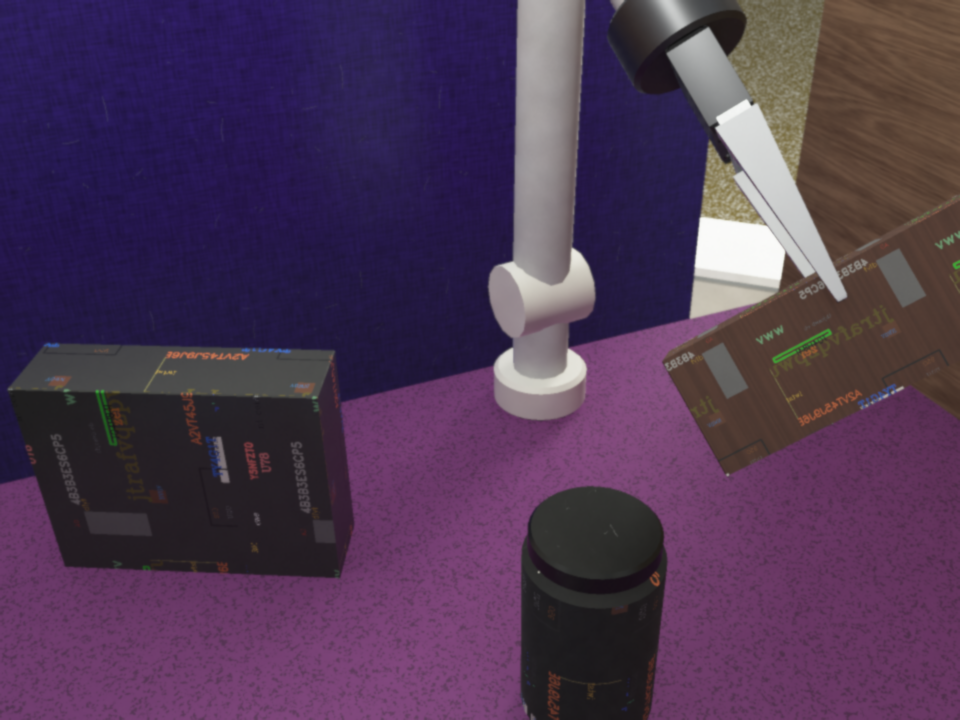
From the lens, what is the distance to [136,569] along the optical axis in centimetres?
73.8

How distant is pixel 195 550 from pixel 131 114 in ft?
1.37

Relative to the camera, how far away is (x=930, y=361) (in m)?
0.51

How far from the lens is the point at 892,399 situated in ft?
2.96

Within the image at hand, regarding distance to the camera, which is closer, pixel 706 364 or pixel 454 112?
pixel 706 364

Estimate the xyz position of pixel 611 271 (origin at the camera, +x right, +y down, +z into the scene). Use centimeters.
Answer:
(15.7, -10.6, 120.9)

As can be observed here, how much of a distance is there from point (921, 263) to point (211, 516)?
480 mm

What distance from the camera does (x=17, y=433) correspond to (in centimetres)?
101.9

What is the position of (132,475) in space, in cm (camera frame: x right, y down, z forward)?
(-23.7, 7.9, 68.9)

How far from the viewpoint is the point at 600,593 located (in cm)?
53.3

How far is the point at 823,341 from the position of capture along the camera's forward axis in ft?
1.71

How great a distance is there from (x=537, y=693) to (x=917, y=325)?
296mm

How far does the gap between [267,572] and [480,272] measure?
50.4cm

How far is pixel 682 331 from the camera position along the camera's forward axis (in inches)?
39.73

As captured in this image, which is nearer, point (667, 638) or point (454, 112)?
point (667, 638)

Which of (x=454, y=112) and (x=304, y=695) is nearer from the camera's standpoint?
(x=304, y=695)

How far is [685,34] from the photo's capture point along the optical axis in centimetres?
56.0
